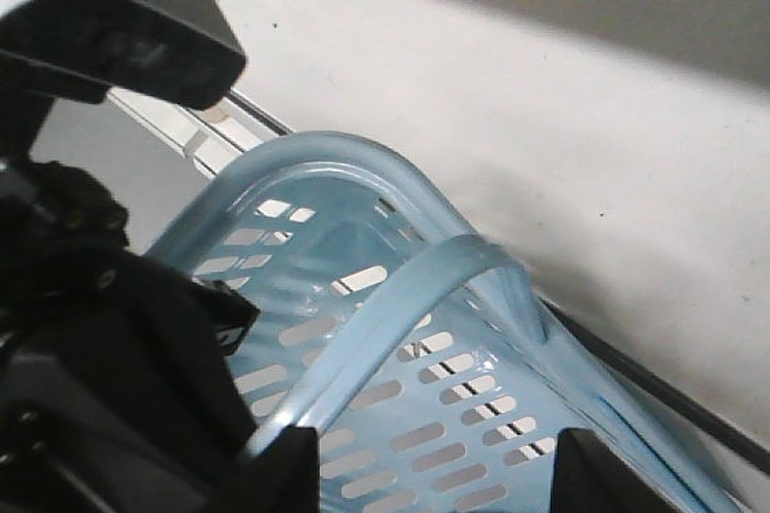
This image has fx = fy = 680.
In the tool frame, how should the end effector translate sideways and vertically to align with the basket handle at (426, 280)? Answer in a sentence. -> Move 2mm to the left and 27mm up.
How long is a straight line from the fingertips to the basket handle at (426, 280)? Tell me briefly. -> About 40mm straight-line.
